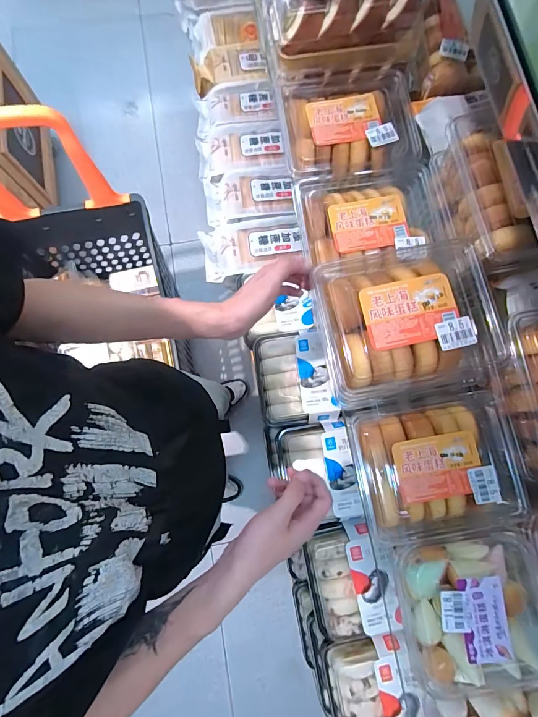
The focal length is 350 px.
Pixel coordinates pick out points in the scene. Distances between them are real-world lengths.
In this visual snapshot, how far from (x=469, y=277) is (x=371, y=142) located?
241 millimetres

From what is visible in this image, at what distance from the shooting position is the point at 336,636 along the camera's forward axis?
517mm

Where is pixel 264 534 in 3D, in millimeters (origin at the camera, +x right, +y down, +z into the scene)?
(-4, 167, 336)

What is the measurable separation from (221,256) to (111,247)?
39.6cm

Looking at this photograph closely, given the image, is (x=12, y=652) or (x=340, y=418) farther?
(x=340, y=418)

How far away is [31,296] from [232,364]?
100.1 centimetres

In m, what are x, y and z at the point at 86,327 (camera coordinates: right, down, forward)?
(-0.197, -0.034, 0.379)

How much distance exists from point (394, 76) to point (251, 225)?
34.4 cm

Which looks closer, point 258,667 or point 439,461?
point 439,461

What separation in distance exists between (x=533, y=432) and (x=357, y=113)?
1.518ft

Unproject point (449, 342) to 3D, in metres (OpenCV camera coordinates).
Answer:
(0.189, -0.016, 0.368)

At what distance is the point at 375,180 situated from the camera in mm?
479

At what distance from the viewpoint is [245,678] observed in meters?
1.21

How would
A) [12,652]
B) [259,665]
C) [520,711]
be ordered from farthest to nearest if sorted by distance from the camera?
[259,665] → [520,711] → [12,652]

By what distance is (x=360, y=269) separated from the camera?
39.1 cm

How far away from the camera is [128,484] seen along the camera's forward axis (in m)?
0.33

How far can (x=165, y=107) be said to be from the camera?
157.6 centimetres

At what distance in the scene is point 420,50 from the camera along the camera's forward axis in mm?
493

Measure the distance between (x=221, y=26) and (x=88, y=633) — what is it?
1.14 metres

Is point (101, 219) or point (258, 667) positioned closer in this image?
point (101, 219)

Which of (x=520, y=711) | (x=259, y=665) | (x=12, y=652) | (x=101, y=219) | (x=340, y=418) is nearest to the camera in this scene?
(x=12, y=652)

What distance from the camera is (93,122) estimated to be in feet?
5.43

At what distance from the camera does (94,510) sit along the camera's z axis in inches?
10.21
